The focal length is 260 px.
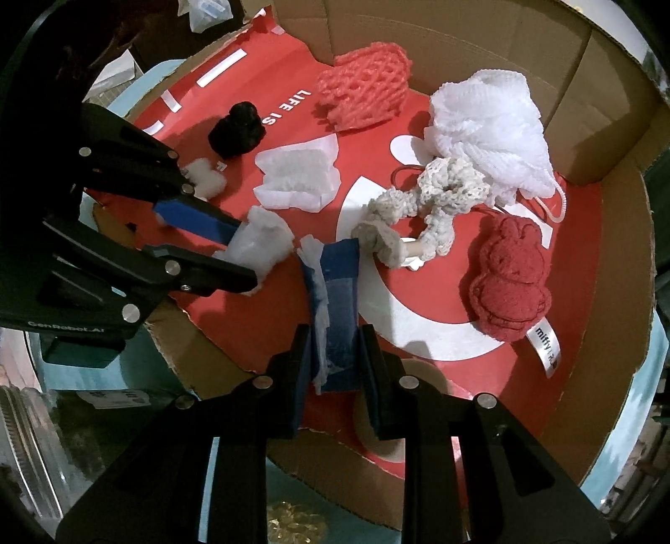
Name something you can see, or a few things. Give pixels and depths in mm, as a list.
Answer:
- red plush rabbit [507,285]: 101 mm
- blue packet [339,293]: 120 mm

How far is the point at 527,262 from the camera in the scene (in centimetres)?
10.0

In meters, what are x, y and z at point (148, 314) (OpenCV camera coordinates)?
(-0.068, 0.018, 0.077)

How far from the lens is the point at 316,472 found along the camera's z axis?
81 millimetres

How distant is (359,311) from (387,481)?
91 millimetres

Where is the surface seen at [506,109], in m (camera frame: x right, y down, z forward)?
(0.092, -0.083, 0.095)

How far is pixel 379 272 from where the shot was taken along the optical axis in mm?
137

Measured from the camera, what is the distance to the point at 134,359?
0.14 meters

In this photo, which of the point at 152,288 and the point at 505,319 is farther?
the point at 505,319

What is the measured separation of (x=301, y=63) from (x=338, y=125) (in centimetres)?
13.1

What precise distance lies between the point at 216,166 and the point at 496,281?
20.3cm

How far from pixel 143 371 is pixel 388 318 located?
0.17m

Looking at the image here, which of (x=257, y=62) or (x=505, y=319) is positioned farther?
(x=257, y=62)

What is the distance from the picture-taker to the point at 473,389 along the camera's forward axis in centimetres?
11.2

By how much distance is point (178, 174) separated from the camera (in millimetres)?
116

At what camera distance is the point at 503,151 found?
104 mm

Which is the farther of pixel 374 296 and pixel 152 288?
pixel 374 296

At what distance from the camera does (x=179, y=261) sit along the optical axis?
9.5cm
